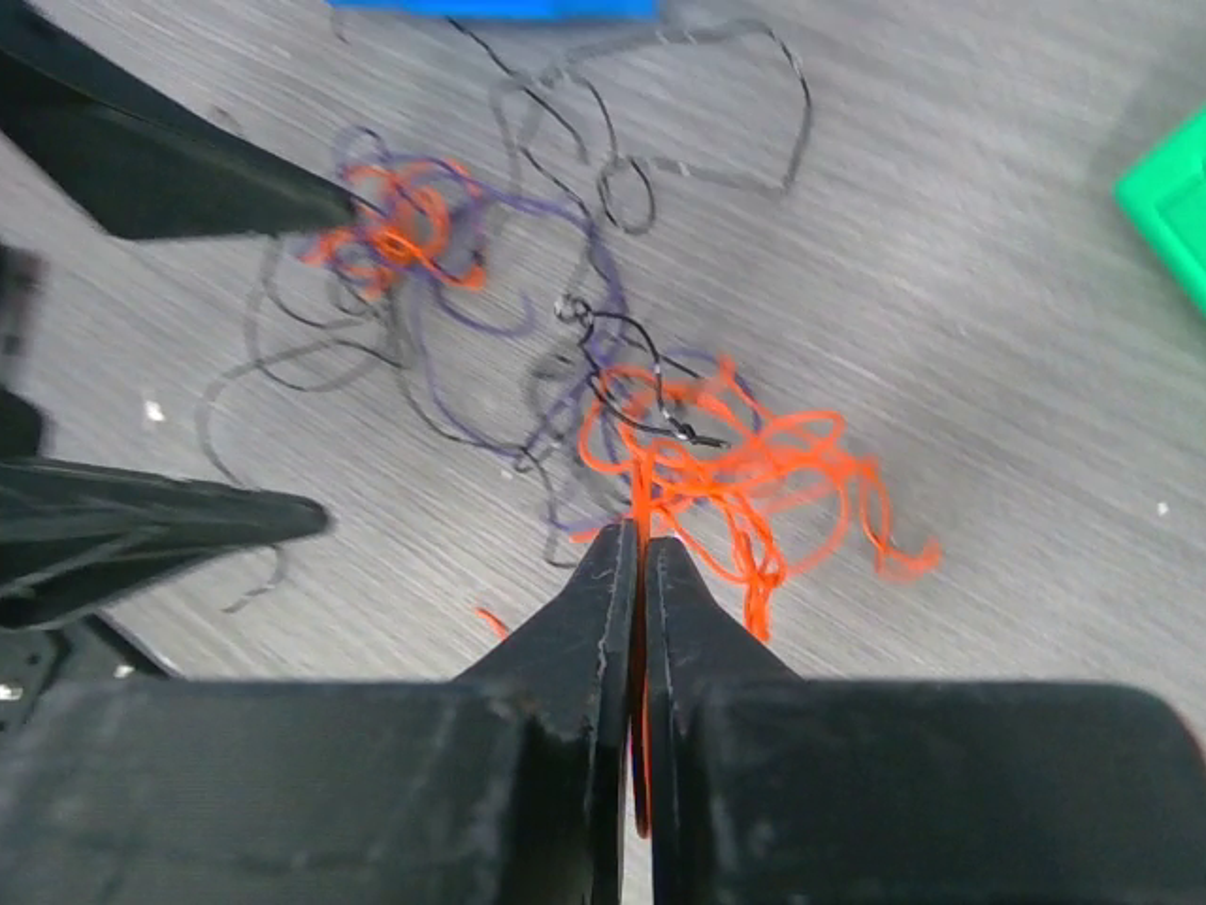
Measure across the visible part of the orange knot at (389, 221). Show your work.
Real size ~ 5.6 cm
Edge pixels: (384, 166), (395, 284)
Size in pixels = sqrt((395 - 384)**2 + (284 - 166)**2) = 119 px
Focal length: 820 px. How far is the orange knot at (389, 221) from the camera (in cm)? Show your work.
Distance from the camera = focal length * real size / size in pixels = 820 * 5.6 / 119 = 38.6 cm
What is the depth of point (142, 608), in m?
0.401
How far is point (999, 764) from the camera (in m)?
0.032
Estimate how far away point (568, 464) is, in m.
0.343
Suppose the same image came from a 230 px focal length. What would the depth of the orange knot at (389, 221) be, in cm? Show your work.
Distance from the camera = focal length * real size / size in pixels = 230 * 5.6 / 119 = 10.8 cm
